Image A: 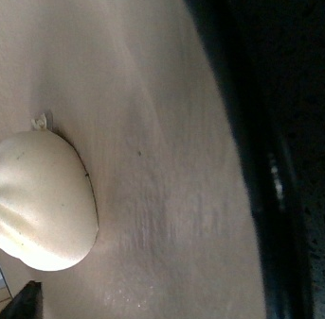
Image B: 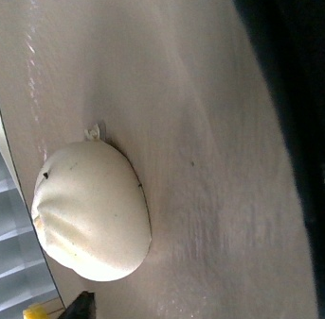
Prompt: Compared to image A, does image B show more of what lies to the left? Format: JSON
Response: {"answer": "yes"}

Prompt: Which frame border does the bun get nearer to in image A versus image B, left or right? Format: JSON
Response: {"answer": "left"}

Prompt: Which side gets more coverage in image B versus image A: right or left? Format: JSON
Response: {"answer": "left"}

